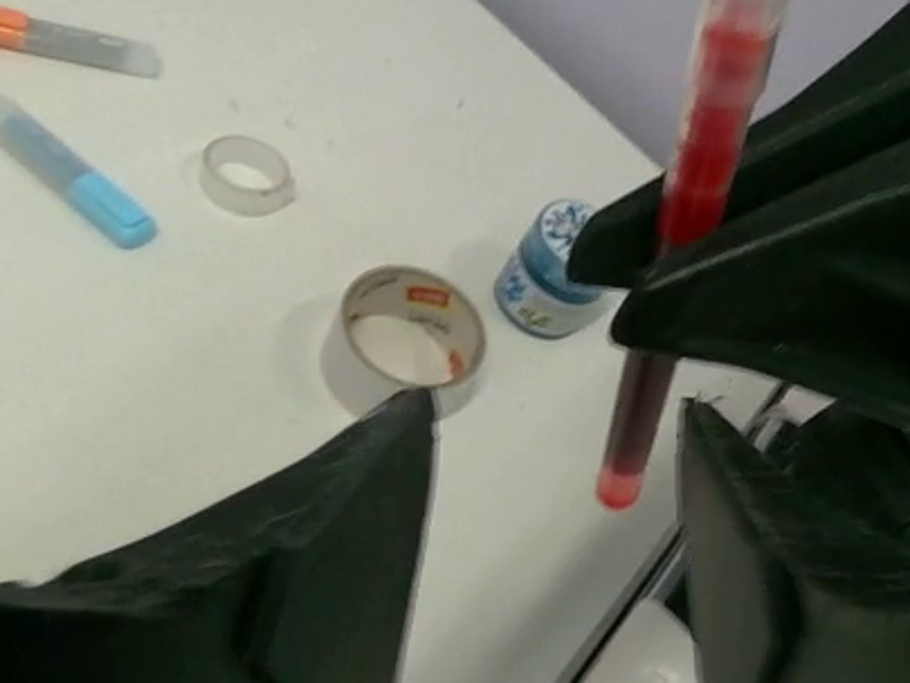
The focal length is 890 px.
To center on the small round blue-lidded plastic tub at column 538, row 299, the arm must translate left.
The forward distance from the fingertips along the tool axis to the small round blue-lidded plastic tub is 28.6 centimeters.
